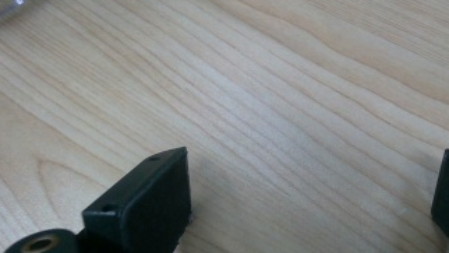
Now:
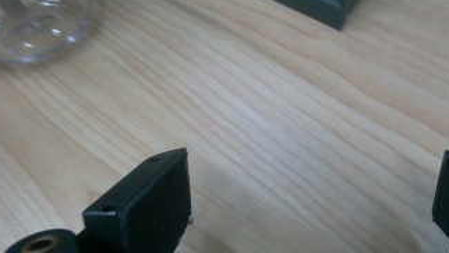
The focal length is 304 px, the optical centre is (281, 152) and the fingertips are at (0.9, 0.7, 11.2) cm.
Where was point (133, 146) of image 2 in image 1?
[87, 111]
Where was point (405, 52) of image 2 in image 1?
[378, 8]
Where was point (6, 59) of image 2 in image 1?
out of view
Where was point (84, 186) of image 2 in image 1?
[32, 153]
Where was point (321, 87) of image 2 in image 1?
[289, 46]
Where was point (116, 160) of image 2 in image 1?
[68, 126]
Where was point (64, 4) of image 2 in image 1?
out of view
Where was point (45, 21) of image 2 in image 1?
out of view
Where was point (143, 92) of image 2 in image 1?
[98, 56]
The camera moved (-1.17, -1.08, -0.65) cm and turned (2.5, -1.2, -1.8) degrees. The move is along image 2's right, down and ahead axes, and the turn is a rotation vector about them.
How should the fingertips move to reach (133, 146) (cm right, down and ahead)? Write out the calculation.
In image 1: (87, 111)
Lens distortion: small
Corrected for the turn = (87, 111) rotated by (-2.5, 1.2, 1.8) degrees = (98, 119)
Shift in x = 98 - 133 = -35 px
Pixels from centre = 98 - 281 = -183 px
Depth = (focal length * move right - pixels from centre * move ahead) / shift = (304 * (-1.17) - (-183) * (-0.65)) / (-35) = (-355.68 - 118.95) / (-35) = -474.63 / (-35) = 13.6 cm
Right of the camera = (x - centre x) * depth / focal length = (133 - 281) * 13.6 / 304 = -6.6 cm
Down from the camera = (y - centre y) * depth / focal length = (146 - 152) * 13.6 / 304 = -0.3 cm
Offset = (right, down, depth) - fingertips = (-6.6, -0.3, 13.6) - (0.9, 0.7, 11.2) = (-7.5, -1.0, 2.4) cm
Between the fingers? no
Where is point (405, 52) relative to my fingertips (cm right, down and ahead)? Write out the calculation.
In image 1: (378, 8)
Lens distortion: small
Corrected for the turn = (378, 8) rotated by (-2.5, 1.2, 1.8) degrees = (387, 26)
Shift in y = 26 - 52 = -26 px
Pixels from centre = 26 - 152 = -126 px
Depth = (focal length * move down - pixels from centre * move ahead) / shift = (304 * (-1.08) - (-126) * (-0.65)) / (-26) = (-328.32 - 81.9) / (-26) = -410.22 / (-26) = 15.8 cm
Right of the camera = (x - centre x) * depth / focal length = (405 - 281) * 15.8 / 304 = 6.4 cm
Down from the camera = (y - centre y) * depth / focal length = (52 - 152) * 15.8 / 304 = -5.2 cm
Offset = (right, down, depth) - fingertips = (6.4, -5.2, 15.8) - (0.9, 0.7, 11.2) = (5.5, -5.9, 4.6) cm
Between the fingers? no
